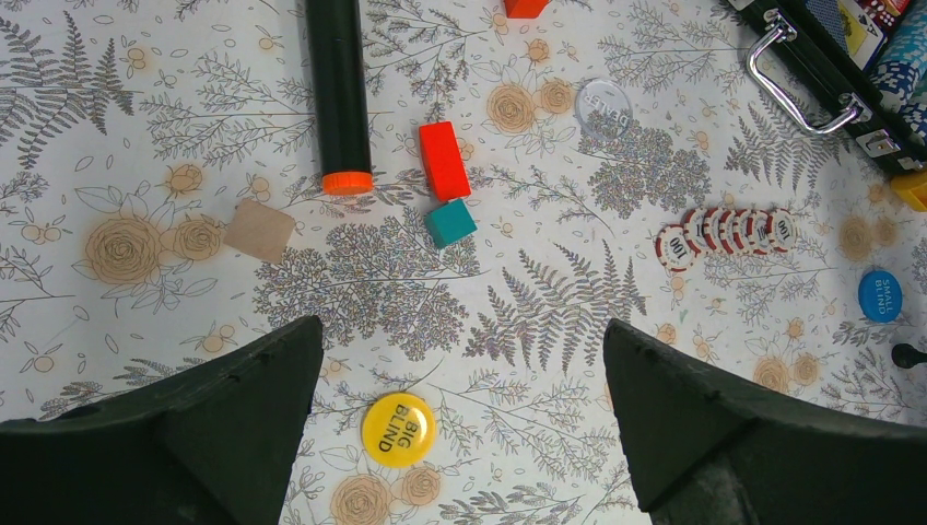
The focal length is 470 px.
**need width of the teal block at (x=448, y=221)
(in mm) No need to be exact.**
Roughly 29 millimetres

**how wide the red block at (x=445, y=170) is in mm? No need to be exact.**
Roughly 26 millimetres

**With the gripper opened to 20 millimetres, will the yellow BIG BLIND button at (x=397, y=431) fit between the fingers?**
Nope

**Order the red block at (x=445, y=170) and the blue button at (x=880, y=289) by distance to the camera: which is closest?**
The red block

